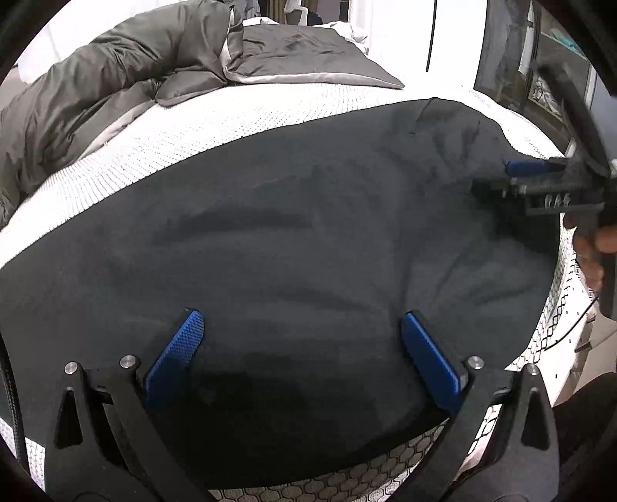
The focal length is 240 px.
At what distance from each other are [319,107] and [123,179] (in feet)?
1.105

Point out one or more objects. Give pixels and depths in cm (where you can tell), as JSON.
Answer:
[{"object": "white mattress", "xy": [162, 147], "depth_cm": 32.0}, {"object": "grey duvet", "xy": [96, 89]}, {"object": "grey pillow", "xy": [305, 54]}, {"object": "dark cabinet", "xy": [540, 70]}]

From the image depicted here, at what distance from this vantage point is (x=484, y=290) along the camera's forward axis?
118 mm

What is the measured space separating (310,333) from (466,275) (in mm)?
106

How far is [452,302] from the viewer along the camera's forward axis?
0.118 m

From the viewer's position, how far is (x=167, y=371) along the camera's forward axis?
0.232ft

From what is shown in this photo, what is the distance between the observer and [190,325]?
99 millimetres

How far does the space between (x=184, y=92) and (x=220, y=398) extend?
2.242ft

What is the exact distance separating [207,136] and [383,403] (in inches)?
15.27

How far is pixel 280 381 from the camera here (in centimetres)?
10.0

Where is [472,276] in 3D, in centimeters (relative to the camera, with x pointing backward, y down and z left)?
(-12.6, 2.2, -11.1)

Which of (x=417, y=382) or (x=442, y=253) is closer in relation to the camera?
(x=417, y=382)

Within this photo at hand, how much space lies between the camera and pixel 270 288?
0.132 metres

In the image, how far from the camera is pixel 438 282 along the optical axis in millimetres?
128

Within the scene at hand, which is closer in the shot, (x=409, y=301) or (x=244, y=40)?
(x=409, y=301)

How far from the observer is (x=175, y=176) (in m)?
0.208

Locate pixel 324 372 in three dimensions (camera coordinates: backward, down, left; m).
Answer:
(-0.102, 0.061, -0.011)

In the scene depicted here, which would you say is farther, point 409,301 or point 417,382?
point 409,301
